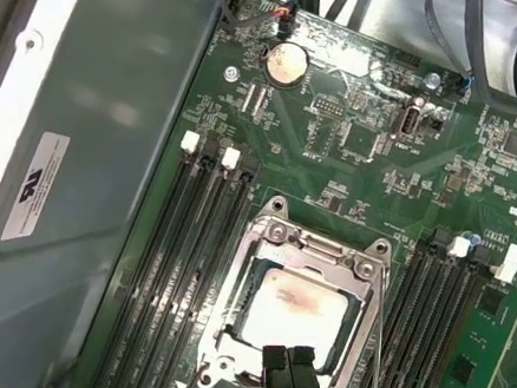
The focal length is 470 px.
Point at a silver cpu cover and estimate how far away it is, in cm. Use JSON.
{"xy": [299, 288], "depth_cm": 22.5}
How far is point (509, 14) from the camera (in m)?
0.248
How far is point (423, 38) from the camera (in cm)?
24.9
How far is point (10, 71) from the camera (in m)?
0.086
